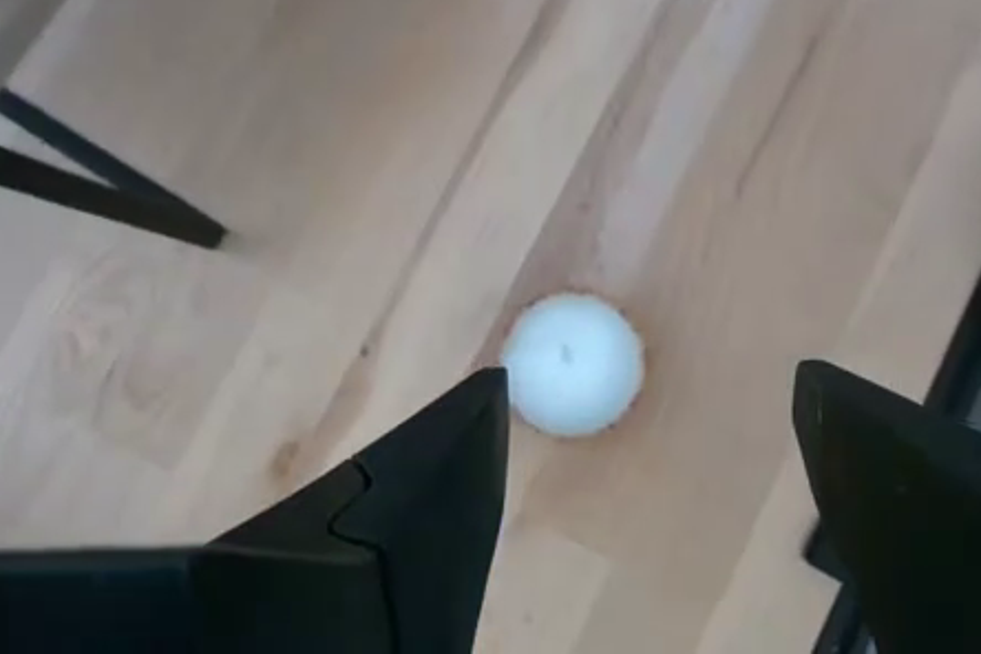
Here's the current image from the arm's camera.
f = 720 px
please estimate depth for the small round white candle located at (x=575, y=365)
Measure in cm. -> 28.5 cm.
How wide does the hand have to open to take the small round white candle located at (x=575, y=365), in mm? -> 56 mm.
